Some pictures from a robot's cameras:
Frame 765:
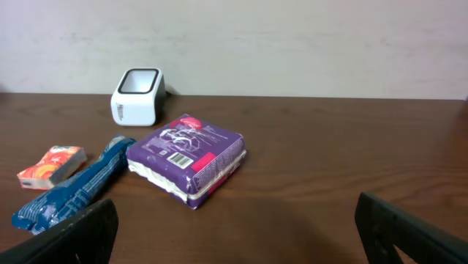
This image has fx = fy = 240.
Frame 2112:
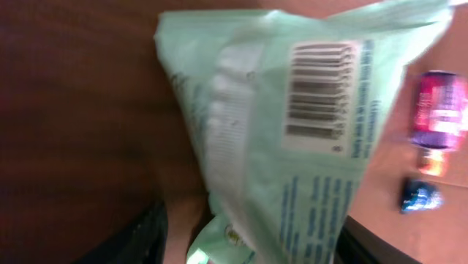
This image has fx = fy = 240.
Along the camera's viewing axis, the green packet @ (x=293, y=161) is 0.07 m out.
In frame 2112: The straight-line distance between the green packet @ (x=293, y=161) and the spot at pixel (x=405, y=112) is 0.42 m.
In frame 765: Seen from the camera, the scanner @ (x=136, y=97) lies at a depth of 0.45 m.
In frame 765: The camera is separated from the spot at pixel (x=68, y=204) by 0.27 m.
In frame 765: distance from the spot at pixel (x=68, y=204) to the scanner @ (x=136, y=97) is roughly 0.23 m
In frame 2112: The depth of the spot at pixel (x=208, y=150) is 0.08 m.
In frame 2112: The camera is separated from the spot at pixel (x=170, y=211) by 0.10 m.
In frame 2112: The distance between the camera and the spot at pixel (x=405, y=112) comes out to 0.38 m.
